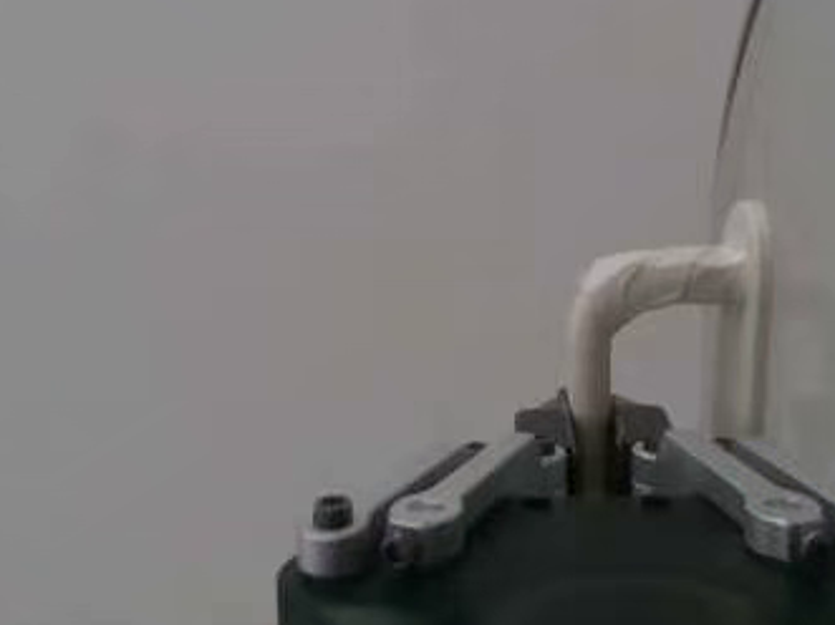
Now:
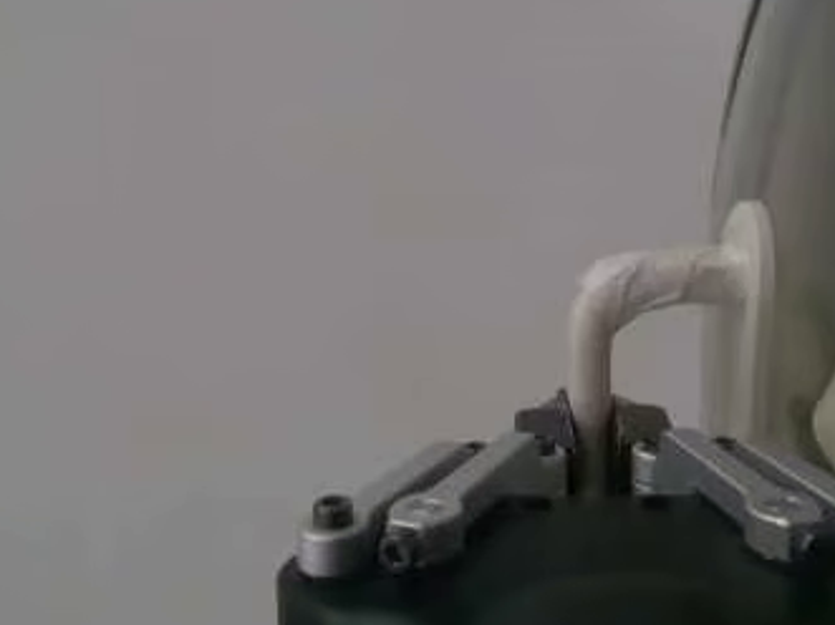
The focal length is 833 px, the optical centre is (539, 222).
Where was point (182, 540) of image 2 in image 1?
[489, 325]
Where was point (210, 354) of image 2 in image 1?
[556, 168]
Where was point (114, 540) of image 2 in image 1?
[433, 308]
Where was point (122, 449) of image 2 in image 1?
[460, 232]
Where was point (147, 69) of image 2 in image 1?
out of view
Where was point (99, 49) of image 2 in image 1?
out of view
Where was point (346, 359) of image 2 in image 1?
[674, 203]
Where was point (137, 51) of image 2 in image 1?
out of view
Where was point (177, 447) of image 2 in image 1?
[507, 242]
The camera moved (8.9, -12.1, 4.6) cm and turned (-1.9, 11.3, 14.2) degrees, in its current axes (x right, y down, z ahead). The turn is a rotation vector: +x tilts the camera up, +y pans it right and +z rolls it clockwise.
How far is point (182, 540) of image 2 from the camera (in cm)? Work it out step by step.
Match in image 1: (489, 325)
Lens distortion: small
Corrected for the turn = (489, 325) rotated by (1.9, -11.3, -14.2) degrees = (347, 330)
Shift in y = 330 - 540 = -210 px
Pixels from centre = 330 - 222 = 108 px
Depth = (focal length × move down - pixels from centre × move ahead) / shift = (833 × (-12.1) - 108 × 4.6) / (-210) = (-10079.3 - 496.8) / (-210) = -10576.1 / (-210) = 50.4 cm
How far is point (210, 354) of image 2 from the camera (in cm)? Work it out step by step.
Match in image 1: (556, 168)
Lens distortion: small
Corrected for the turn = (556, 168) rotated by (1.9, -11.3, -14.2) degrees = (374, 157)
Shift in y = 157 - 354 = -197 px
Pixels from centre = 157 - 222 = -65 px
Depth = (focal length × move down - pixels from centre × move ahead) / shift = (833 × (-12.1) - (-65) × 4.6) / (-197) = (-10079.3 - (-299)) / (-197) = -9780.3 / (-197) = 49.6 cm
